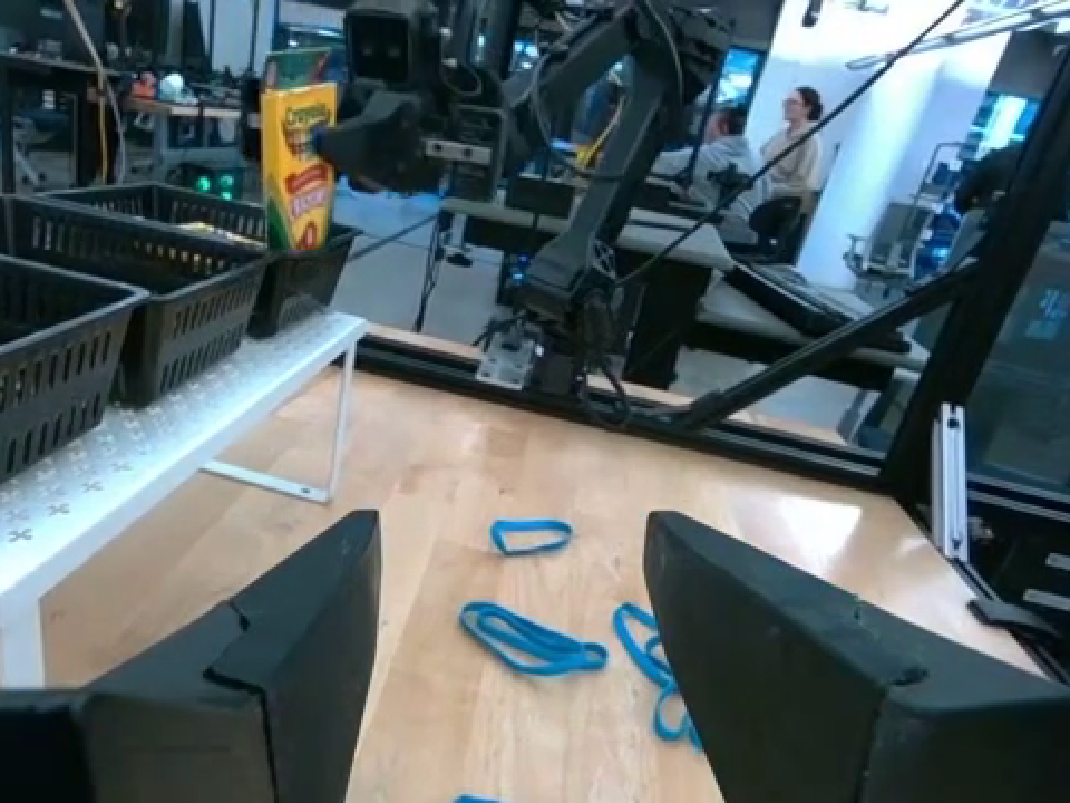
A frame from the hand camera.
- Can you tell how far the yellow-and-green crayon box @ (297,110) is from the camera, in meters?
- 0.379 meters.
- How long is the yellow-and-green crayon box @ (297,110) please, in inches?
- 3.2 inches.
